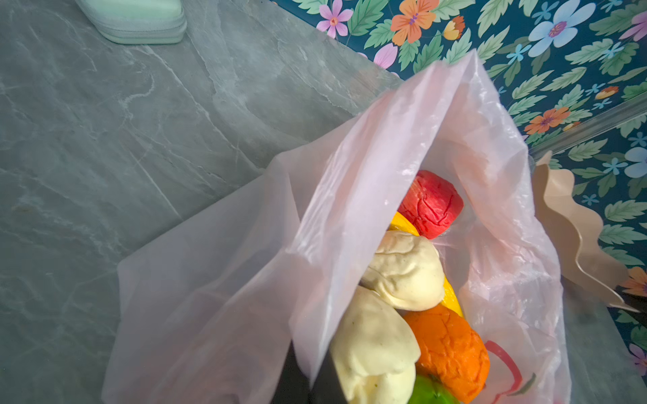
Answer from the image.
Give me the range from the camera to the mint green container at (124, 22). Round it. 0.18 metres.
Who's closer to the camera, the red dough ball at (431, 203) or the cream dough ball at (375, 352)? The cream dough ball.
